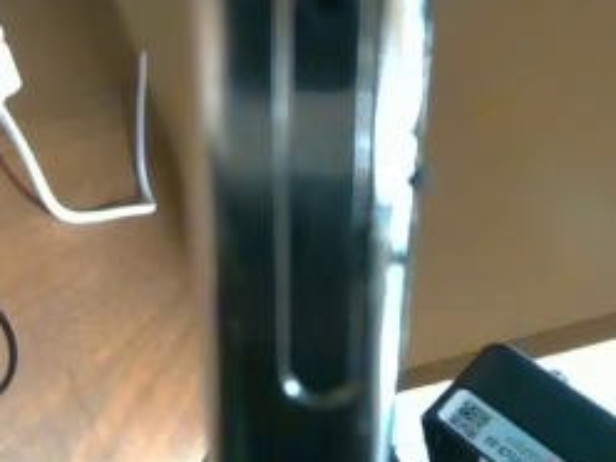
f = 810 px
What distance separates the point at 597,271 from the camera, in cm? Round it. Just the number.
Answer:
87
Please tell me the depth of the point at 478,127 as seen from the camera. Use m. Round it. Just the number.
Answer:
0.85
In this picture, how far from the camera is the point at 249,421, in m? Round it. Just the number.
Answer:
0.06
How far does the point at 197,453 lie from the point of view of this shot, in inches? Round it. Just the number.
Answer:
29
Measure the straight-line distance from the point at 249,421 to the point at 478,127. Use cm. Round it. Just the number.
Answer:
82
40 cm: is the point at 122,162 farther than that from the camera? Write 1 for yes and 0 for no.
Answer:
1
